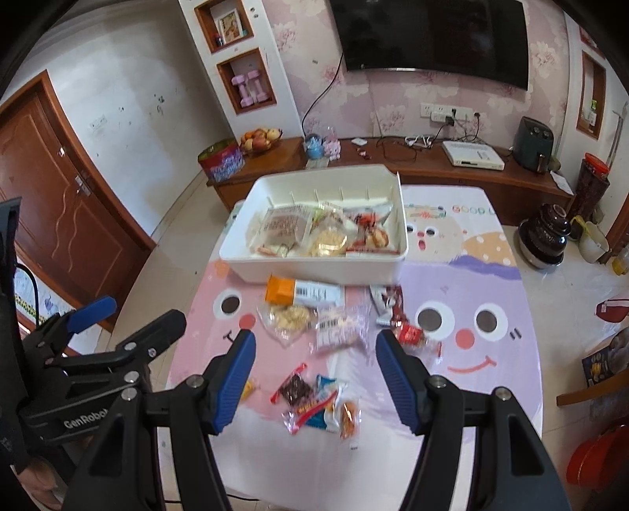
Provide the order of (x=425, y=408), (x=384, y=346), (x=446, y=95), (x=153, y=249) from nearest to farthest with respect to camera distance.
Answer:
1. (x=425, y=408)
2. (x=384, y=346)
3. (x=446, y=95)
4. (x=153, y=249)

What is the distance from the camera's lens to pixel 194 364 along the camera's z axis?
0.380m

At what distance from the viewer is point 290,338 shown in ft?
1.215

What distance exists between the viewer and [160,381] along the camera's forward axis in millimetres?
1051

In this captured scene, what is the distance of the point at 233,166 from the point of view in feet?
3.683

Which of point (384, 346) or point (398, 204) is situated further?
point (398, 204)

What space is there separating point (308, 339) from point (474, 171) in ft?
3.907

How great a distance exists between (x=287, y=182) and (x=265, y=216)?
0.344ft

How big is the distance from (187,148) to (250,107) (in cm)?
137.3

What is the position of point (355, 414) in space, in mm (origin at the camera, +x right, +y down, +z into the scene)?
(53, 189, 272)

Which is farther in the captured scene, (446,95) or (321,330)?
(446,95)

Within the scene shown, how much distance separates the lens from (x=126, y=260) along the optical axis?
168.7 centimetres

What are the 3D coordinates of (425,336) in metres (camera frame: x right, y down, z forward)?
(0.147, 0.087, 0.288)

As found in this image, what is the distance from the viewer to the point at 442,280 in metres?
0.364

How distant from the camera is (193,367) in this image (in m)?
0.375

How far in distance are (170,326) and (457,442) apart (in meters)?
0.147

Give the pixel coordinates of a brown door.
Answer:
[59, 196]

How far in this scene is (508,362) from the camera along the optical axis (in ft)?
0.836
